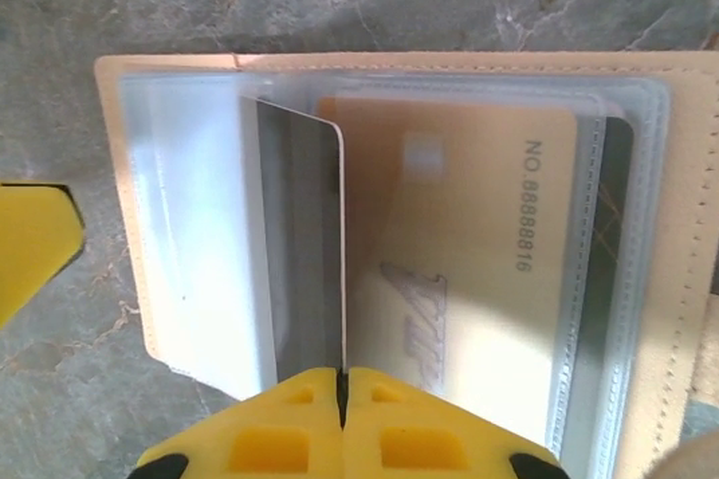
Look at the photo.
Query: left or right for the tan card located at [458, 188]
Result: Right
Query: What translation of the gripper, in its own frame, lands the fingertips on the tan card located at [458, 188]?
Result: Right: 2.1 cm, up: 3.0 cm, forward: 2.3 cm
